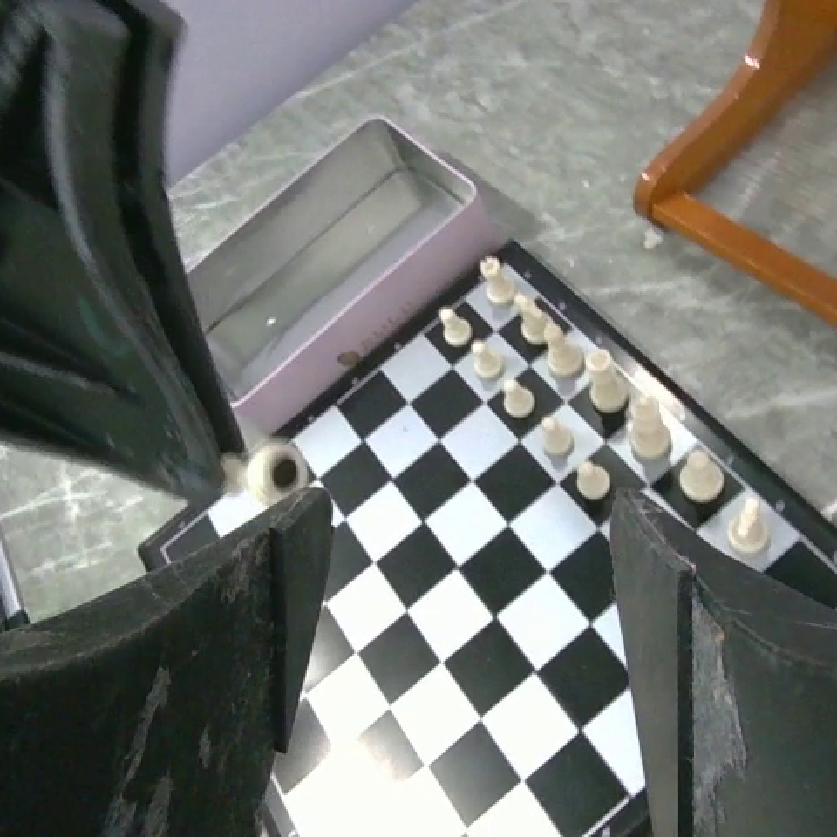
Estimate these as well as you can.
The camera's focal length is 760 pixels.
does the board at [466, 733] fall within 35 centimetres of gripper tips
yep
how far left-right is the small cream plastic pawn at [455, 326] relative to the hand
(Unit: centimeters)
left: 1.9 centimetres
The small cream plastic pawn at [455, 326] — how far ahead of the fingertips along the approach axis (centimeters)?
about 22.9 centimetres
